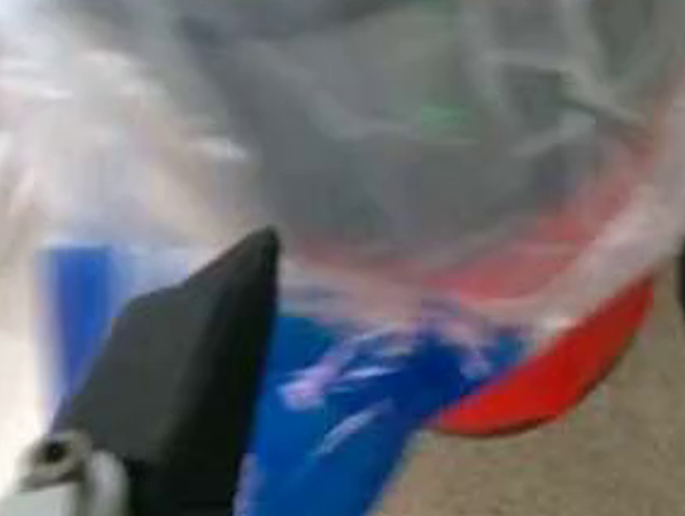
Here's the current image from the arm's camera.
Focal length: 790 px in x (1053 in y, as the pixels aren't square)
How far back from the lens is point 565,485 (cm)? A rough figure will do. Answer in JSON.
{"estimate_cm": 46}
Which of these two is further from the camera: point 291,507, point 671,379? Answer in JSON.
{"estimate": "point 671,379"}
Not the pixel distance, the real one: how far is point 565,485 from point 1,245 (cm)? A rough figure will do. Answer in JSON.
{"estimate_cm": 34}
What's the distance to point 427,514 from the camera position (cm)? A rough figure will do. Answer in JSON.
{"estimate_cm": 51}
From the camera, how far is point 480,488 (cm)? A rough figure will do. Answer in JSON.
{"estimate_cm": 49}
